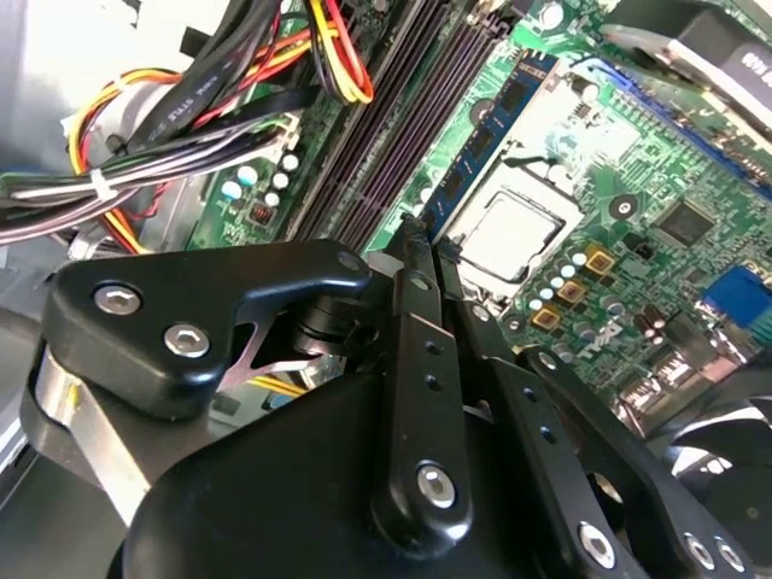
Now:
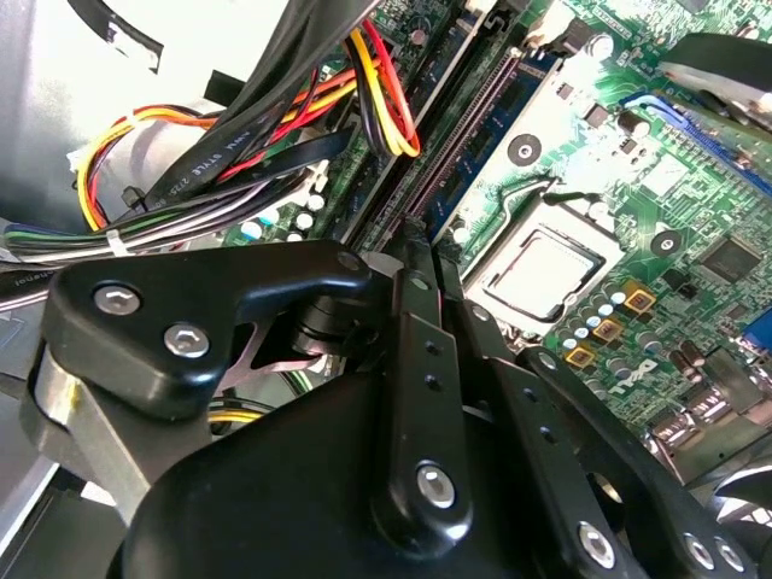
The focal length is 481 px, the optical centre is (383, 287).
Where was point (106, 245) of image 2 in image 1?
[89, 182]
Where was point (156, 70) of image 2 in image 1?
[135, 25]
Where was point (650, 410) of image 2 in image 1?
[618, 375]
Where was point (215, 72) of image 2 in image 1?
[188, 29]
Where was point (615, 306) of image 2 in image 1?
[578, 269]
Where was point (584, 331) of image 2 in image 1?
[549, 292]
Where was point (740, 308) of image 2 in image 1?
[697, 272]
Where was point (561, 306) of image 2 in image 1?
[526, 268]
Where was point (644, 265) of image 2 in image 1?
[604, 229]
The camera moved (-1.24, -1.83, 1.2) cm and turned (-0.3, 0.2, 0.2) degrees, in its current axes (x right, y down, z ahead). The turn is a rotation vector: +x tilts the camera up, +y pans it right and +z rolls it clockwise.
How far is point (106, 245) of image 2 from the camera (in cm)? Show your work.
Match in image 1: (89, 182)
Lens distortion: small
Corrected for the turn = (89, 182) rotated by (0.3, -0.2, -0.2) degrees = (86, 180)
Shift in y = 180 − 245 = -65 px
Pixels from centre = 180 − 287 = -107 px
Depth = (focal length × move down − pixels from centre × move ahead) / shift = (481 × (-1.83) − (-107) × 1.2) / (-65) = (-880.23 − (-128.4)) / (-65) = -751.83 / (-65) = 11.6 cm
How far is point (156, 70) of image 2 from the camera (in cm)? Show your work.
Match in image 1: (135, 25)
Lens distortion: small
Corrected for the turn = (135, 25) rotated by (0.3, -0.2, -0.2) degrees = (131, 22)
Shift in y = 22 − 70 = -48 px
Pixels from centre = 22 − 287 = -265 px
Depth = (focal length × move down − pixels from centre × move ahead) / shift = (481 × (-1.83) − (-265) × 1.2) / (-48) = (-880.23 − (-318)) / (-48) = -562.23 / (-48) = 11.7 cm
